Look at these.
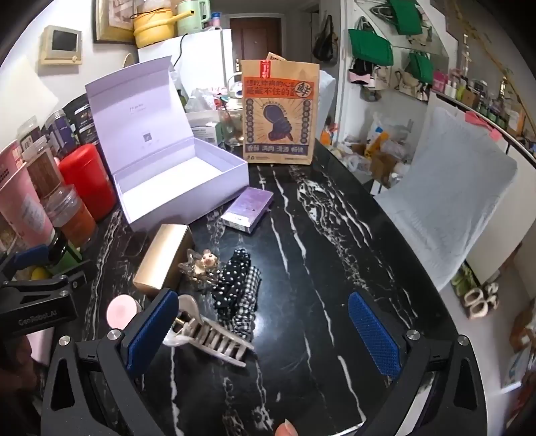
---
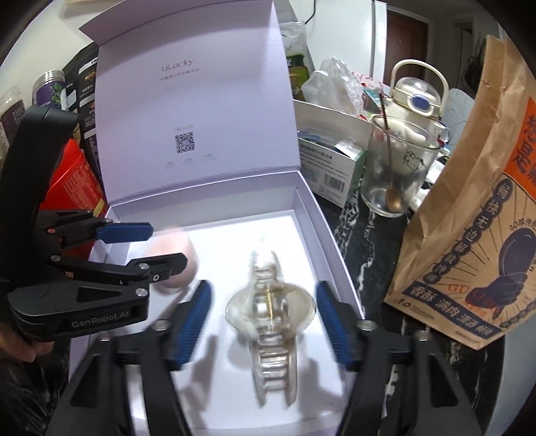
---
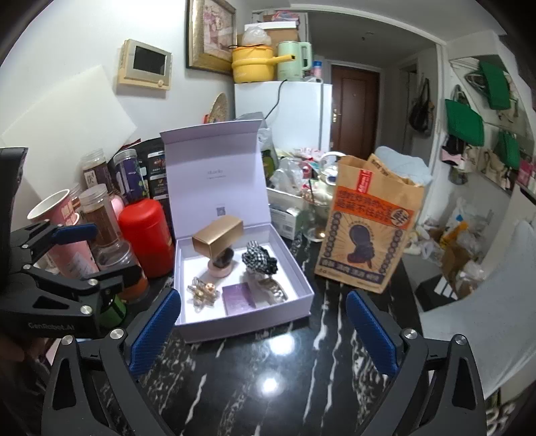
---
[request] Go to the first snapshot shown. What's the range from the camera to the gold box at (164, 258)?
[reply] 23.2 cm.
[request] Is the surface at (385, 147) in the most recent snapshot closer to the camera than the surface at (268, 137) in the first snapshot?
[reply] No.
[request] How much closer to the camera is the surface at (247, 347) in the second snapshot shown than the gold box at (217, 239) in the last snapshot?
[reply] 21.0 cm.
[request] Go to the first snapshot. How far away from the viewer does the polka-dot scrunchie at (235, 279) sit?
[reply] 20.9 cm.
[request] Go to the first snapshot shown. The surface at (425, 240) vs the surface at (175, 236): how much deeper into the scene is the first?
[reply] 33.5 cm.
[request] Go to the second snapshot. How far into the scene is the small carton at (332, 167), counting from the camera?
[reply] 22.0 cm.
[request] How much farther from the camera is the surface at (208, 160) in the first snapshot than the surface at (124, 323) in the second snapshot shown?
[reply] 37.1 cm.
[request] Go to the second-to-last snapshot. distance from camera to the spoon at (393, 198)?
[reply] 21.1 cm.
